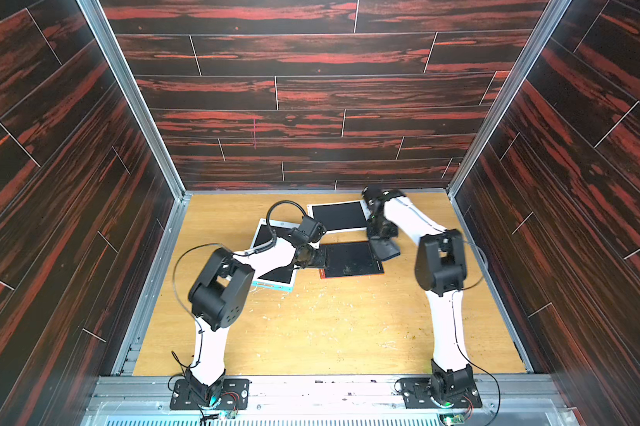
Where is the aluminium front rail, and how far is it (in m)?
(281, 401), 0.743 m
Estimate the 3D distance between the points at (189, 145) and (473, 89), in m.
0.988
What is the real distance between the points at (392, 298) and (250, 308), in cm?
46.6
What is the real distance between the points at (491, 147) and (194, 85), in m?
1.031
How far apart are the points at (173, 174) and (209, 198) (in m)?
0.170
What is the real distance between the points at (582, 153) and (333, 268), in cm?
71.5
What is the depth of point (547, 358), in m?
0.785
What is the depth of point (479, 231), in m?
1.074
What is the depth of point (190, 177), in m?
1.195
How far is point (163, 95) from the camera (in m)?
0.918
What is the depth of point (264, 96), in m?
0.907
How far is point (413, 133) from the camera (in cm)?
102.4
